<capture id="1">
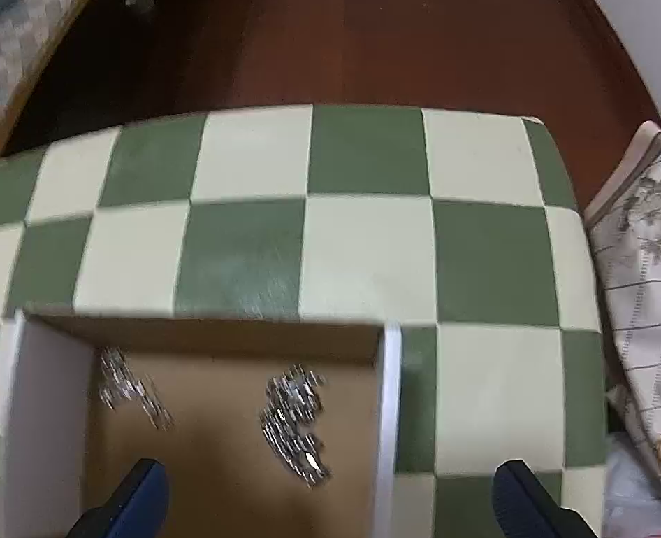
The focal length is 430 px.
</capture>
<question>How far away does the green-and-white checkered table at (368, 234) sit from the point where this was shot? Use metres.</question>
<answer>0.251</answer>
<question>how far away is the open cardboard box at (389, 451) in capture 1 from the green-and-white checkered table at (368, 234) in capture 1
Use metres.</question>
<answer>0.139</answer>
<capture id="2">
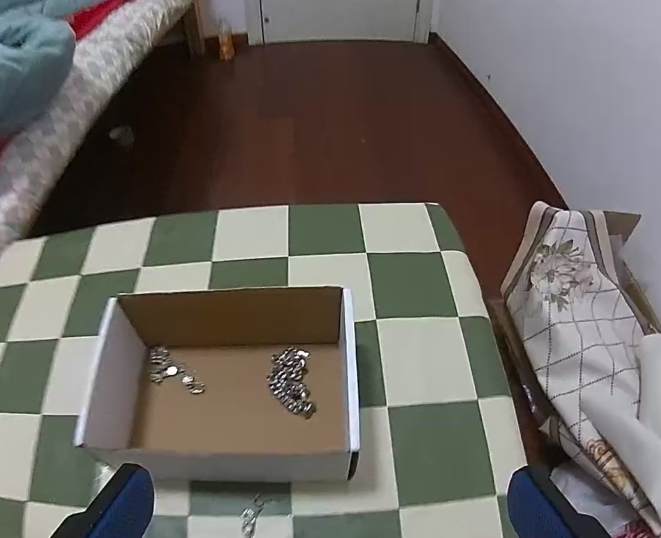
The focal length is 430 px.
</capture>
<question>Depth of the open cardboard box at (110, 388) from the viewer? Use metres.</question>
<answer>0.273</answer>
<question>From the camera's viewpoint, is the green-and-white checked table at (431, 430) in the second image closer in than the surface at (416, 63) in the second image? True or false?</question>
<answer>true</answer>
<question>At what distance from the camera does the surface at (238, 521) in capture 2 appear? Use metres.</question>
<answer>0.257</answer>
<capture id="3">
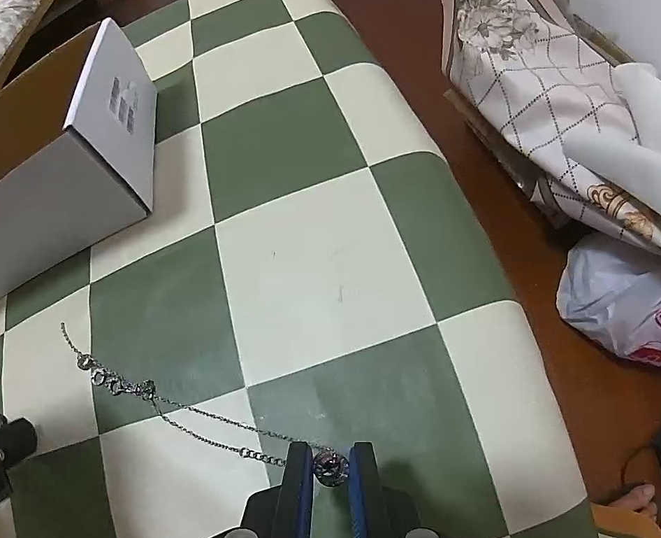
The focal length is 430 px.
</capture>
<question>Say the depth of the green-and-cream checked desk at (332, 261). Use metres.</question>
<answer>0.175</answer>
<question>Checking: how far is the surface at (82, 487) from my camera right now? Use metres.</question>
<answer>0.150</answer>
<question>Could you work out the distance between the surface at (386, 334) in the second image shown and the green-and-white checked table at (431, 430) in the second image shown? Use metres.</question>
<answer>0.092</answer>
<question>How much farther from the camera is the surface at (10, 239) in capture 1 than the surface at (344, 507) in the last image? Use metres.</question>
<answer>0.146</answer>
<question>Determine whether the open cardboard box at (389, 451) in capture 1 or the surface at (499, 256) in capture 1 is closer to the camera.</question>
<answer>open cardboard box at (389, 451) in capture 1</answer>
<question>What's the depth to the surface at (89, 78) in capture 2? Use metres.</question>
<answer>0.812</answer>
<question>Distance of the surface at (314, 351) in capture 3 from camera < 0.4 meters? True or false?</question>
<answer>true</answer>
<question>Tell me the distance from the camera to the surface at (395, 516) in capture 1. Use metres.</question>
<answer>0.191</answer>
